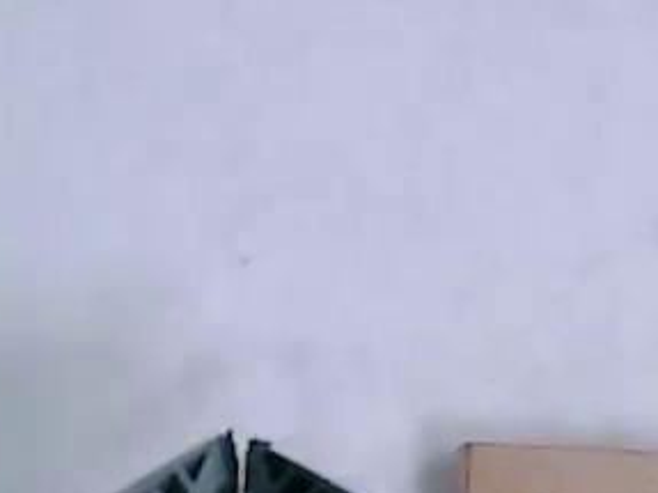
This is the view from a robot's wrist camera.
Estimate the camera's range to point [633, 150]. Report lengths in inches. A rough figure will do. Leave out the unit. 7
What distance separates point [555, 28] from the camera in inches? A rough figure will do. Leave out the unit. 7
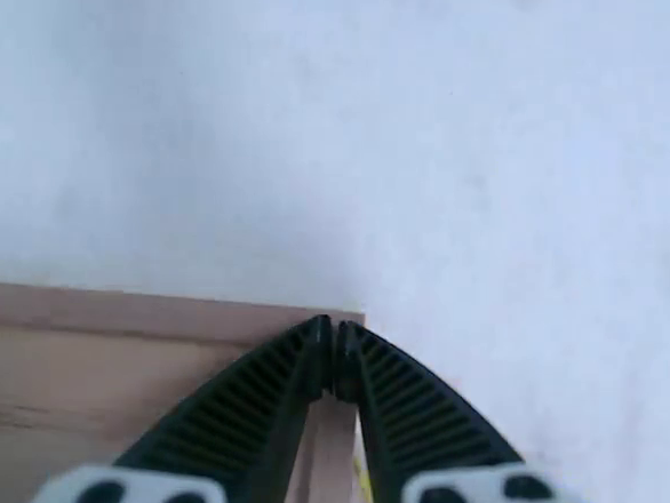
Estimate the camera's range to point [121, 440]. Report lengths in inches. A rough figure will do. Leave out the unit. 5
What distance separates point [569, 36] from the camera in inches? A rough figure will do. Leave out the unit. 6
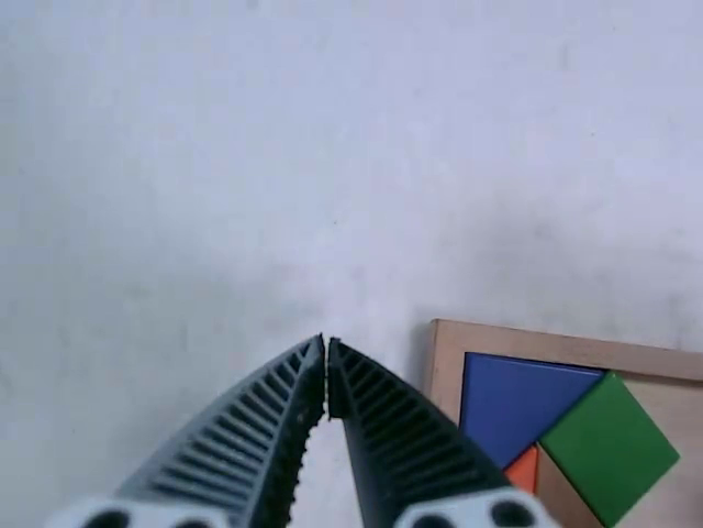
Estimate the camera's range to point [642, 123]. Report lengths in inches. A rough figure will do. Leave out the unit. 7
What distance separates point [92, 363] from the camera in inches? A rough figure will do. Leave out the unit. 6
